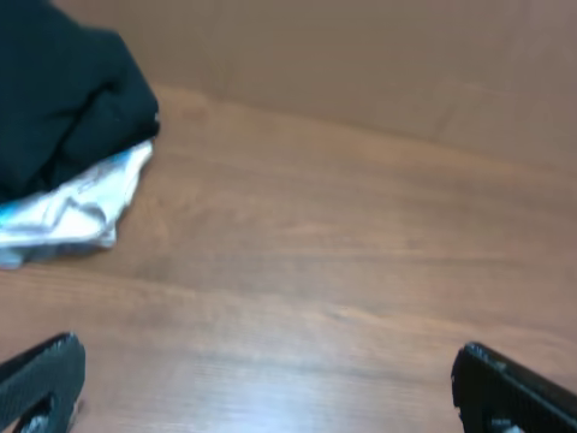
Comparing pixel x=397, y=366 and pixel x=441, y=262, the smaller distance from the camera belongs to pixel x=397, y=366.
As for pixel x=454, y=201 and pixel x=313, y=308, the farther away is pixel x=454, y=201.
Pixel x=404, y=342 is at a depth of 455 mm.
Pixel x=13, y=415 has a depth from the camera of 68 mm.
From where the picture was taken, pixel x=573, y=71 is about 628 mm away.
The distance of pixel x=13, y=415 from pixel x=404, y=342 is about 442 mm.
